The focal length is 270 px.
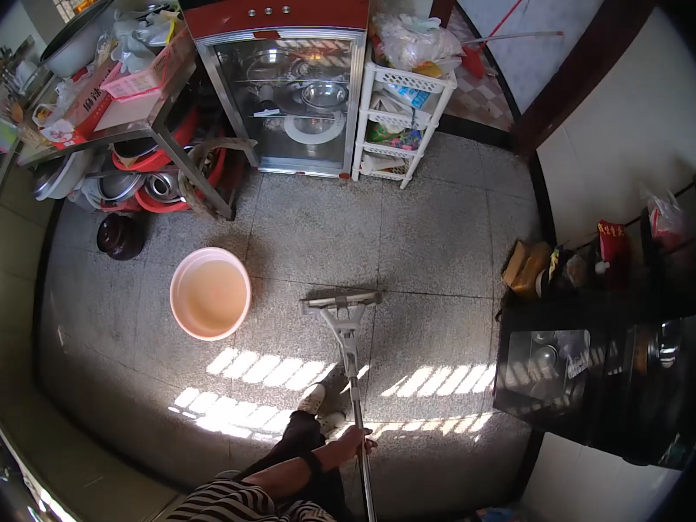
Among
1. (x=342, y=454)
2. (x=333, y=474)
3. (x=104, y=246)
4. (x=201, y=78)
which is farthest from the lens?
(x=104, y=246)

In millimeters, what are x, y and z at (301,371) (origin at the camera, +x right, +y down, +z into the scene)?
(-197, 486, 1088)

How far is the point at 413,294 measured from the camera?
3.924 feet

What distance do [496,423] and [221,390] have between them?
1.41 m

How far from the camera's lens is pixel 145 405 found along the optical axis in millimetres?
974

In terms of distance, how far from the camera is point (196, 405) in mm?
1011

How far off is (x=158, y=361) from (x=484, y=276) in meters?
1.71

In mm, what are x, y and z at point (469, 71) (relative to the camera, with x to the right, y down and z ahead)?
(1025, -1539, 1611)

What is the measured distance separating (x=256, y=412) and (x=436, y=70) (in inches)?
58.06

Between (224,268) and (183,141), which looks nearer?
(183,141)

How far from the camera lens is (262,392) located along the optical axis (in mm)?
1051

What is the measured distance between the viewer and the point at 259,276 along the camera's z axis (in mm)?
1157

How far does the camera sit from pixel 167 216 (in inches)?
47.15

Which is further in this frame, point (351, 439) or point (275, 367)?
point (275, 367)

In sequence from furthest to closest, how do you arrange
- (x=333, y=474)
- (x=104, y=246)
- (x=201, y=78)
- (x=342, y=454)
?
(x=104, y=246)
(x=201, y=78)
(x=333, y=474)
(x=342, y=454)

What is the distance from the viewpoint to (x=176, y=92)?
0.51 metres

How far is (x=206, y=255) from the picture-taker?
99.5cm

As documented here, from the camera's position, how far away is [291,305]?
113.5 cm

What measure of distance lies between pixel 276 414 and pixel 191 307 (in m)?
0.60

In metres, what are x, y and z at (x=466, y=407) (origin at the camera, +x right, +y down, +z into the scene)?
(0.598, 0.731, 1.096)

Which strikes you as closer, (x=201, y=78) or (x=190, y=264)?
(x=201, y=78)

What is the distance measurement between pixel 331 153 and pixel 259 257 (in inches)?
26.00

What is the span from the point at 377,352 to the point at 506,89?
2.16 metres
